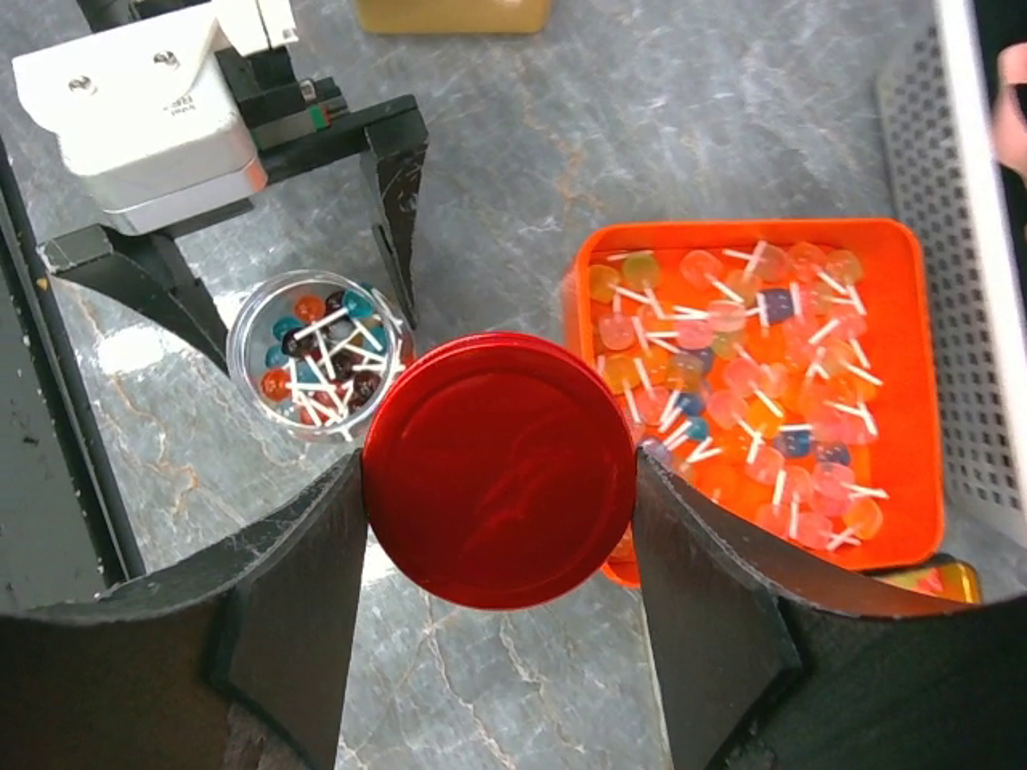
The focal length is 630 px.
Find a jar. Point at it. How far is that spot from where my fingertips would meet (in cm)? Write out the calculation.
Where the fingertips would meet: pixel (502, 474), depth ≈ 14.9 cm
Jar: pixel (313, 353), depth ≈ 28.4 cm
Forward = object depth - fingertip depth = 28.4 - 14.9 = 13.5 cm
Right of the fingertips ≈ -8.7 cm
Down from the fingertips ≈ -3.5 cm
Straight-line distance = sqrt(forward^2 + right^2 + down^2) = sqrt(13.5^2 + (-8.7)^2 + (-3.5)^2) = 16.4 cm
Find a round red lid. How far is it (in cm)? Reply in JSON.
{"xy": [498, 466], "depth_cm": 13.9}
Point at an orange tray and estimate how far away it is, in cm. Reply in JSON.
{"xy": [907, 321], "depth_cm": 34.2}
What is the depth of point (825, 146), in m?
0.389
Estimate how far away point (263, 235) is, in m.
0.361
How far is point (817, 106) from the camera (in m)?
0.390
